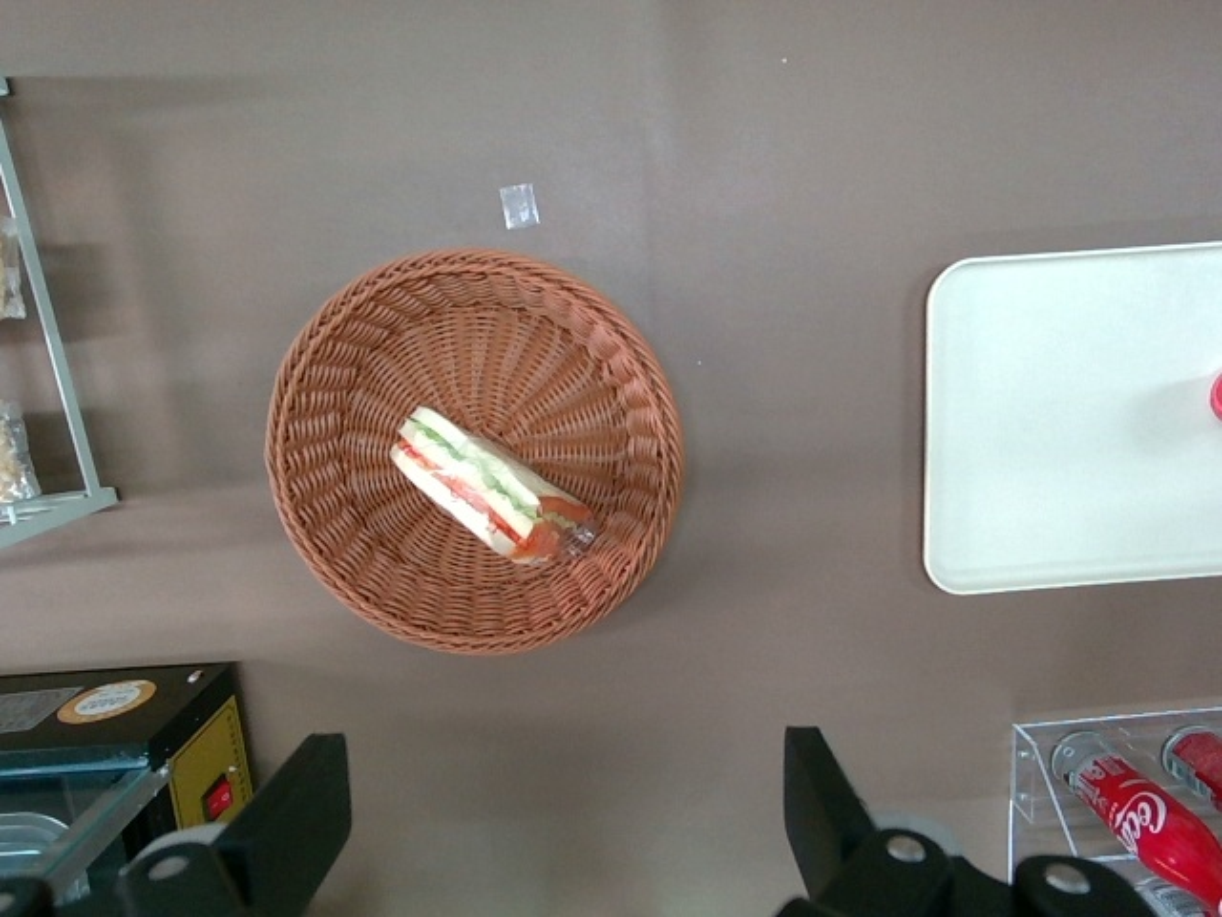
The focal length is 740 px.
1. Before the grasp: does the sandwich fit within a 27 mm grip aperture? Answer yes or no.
No.
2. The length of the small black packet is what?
Small black packet not found.
